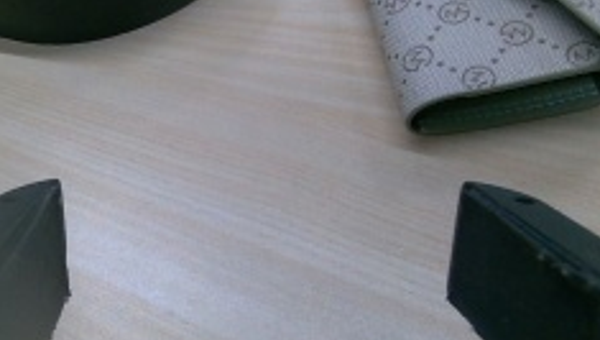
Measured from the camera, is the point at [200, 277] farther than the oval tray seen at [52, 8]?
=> no
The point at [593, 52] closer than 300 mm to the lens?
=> yes
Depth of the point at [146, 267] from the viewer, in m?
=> 0.159
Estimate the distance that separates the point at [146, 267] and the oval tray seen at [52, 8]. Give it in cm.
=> 11.1
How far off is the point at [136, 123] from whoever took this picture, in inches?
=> 7.4
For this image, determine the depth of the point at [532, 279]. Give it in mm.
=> 82
